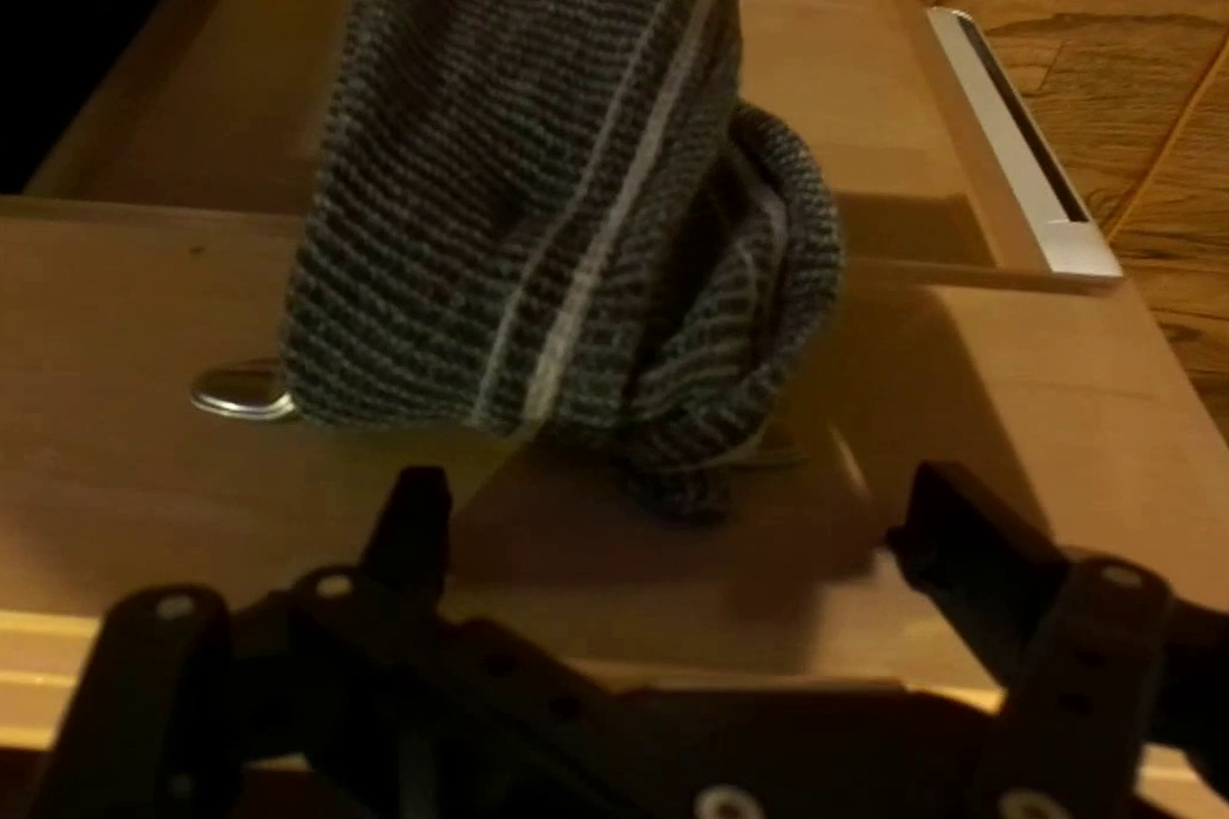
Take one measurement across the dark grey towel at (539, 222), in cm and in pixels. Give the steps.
Actual size ≈ 10.0 cm
Edge pixels: (318, 174), (836, 287)
Size in pixels = √((836 − 318)² + (287 − 174)²) = 530 px
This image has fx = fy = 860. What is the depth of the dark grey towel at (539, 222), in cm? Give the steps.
Depth = focal length × actual size / size in pixels = 860 × 10.0 / 530 = 16.2 cm
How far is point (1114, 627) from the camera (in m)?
0.10
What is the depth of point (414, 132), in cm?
17.2
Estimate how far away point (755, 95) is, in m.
0.36
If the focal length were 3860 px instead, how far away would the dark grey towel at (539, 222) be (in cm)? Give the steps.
Depth = focal length × actual size / size in pixels = 3860 × 10.0 / 530 = 72.8 cm
